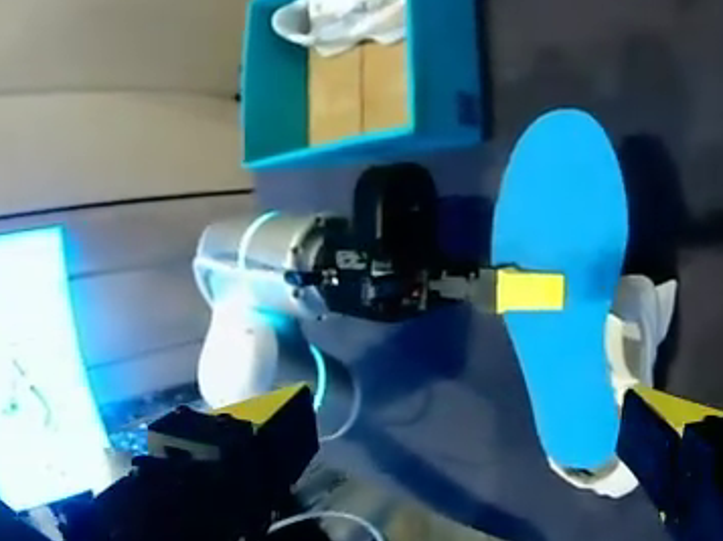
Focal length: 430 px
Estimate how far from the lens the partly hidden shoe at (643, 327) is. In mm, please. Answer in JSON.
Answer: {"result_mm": 315}
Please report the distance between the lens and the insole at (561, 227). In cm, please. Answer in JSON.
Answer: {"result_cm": 23.6}
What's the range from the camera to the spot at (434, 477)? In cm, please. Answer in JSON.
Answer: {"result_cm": 68.6}
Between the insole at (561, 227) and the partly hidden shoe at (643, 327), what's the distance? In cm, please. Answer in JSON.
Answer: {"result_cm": 16.7}
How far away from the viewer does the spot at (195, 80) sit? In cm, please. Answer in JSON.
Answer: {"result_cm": 202.1}
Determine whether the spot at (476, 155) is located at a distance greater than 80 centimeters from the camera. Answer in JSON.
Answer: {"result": false}
